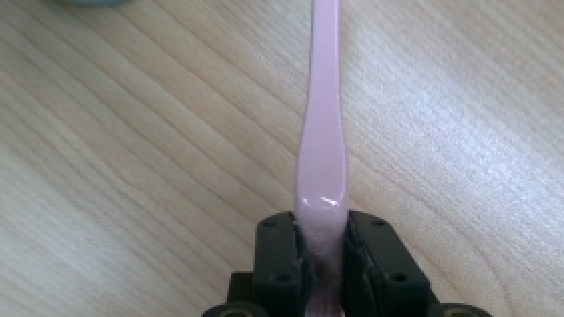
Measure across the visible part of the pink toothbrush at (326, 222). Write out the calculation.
True size: about 1.1 cm
Edges: (295, 222), (346, 222)
Apparent size = 346 - 295 = 51 px
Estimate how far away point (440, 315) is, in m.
0.073
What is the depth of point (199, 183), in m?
0.158
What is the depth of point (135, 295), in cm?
16.5
